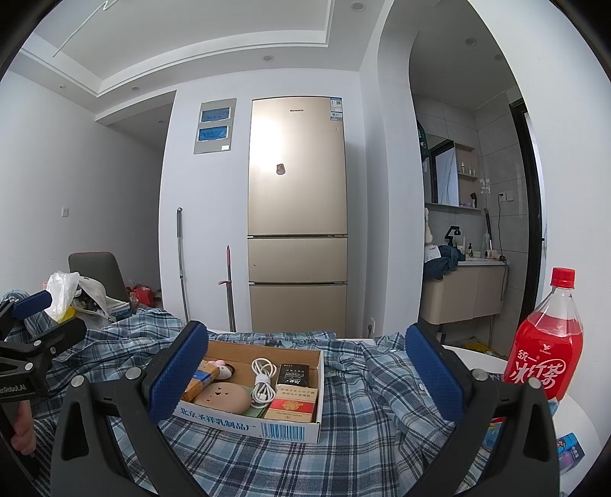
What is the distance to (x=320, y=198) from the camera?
118.4 cm

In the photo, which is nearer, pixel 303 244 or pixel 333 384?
pixel 333 384

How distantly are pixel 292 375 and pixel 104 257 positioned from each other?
3.714 feet

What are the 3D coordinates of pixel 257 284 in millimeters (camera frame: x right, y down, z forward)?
(-251, 154, 1226)

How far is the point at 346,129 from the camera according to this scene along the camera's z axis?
164.7 centimetres

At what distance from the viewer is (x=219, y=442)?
196 mm

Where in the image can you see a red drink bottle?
[546,344]

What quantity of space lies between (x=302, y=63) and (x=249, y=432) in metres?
2.265

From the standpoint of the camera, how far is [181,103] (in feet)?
5.243

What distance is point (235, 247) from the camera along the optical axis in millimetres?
1709

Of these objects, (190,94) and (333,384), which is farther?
(190,94)

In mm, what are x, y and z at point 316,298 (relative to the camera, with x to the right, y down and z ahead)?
(64, 228, 1227)

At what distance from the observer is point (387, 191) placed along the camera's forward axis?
127.8 cm

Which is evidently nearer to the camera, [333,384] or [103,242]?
[333,384]

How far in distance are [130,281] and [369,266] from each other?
3131 millimetres

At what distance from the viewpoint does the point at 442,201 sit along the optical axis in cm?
177.1

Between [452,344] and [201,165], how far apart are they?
264.6 cm

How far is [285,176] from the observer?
46.27 inches
